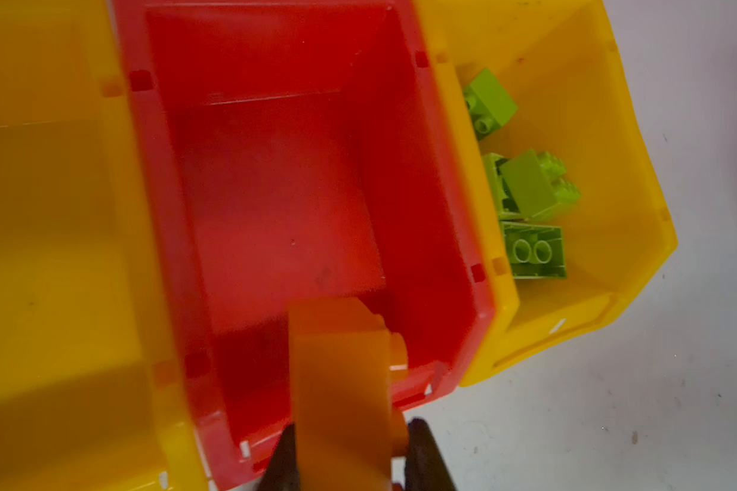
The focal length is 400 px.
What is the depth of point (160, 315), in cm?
12.7
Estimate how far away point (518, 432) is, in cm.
25.1
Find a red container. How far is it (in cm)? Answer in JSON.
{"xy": [304, 186], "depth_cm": 22.7}
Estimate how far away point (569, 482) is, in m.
0.257
